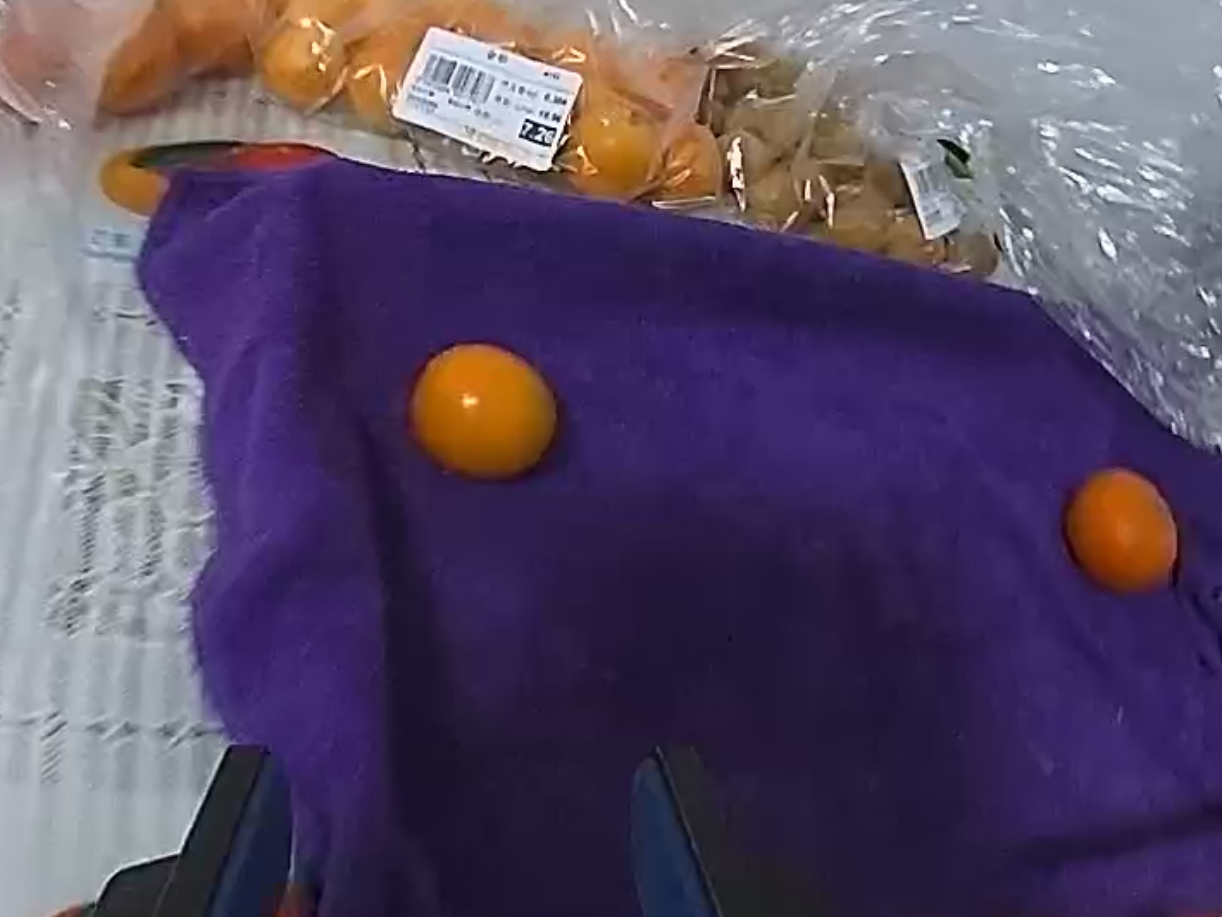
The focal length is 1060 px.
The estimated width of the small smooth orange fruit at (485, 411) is 35 mm.
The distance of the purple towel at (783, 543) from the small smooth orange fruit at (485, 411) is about 95 mm.
